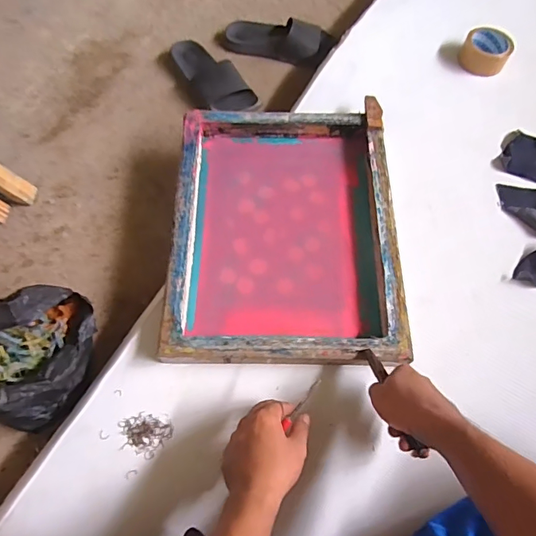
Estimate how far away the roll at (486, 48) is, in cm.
92.9
